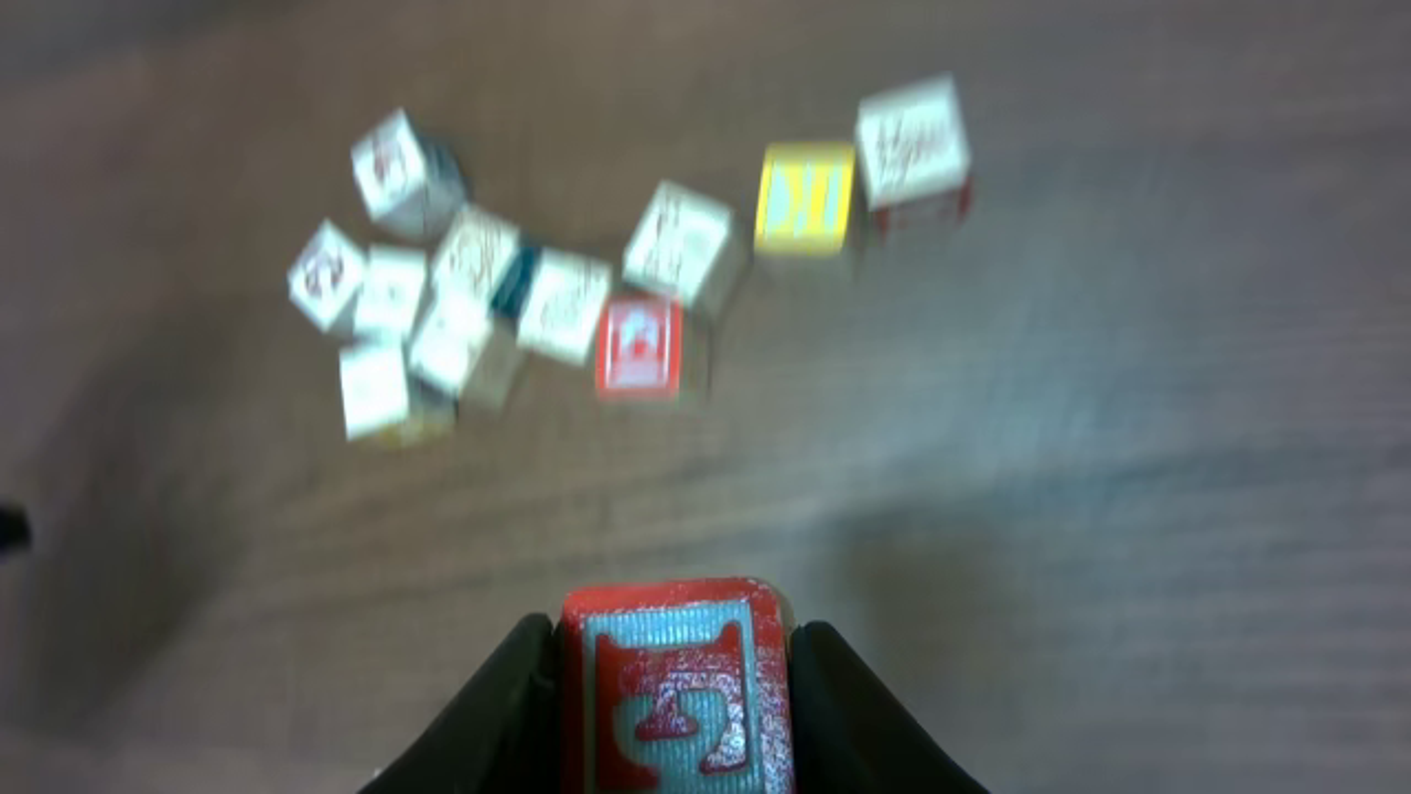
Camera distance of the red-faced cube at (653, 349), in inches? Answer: 9.2 inches
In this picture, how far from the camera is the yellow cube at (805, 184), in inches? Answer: 9.0 inches
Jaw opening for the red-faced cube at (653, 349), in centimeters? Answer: 3.7 centimeters
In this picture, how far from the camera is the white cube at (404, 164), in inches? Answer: 11.3 inches
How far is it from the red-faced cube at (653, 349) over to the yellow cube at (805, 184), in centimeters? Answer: 7.2 centimeters
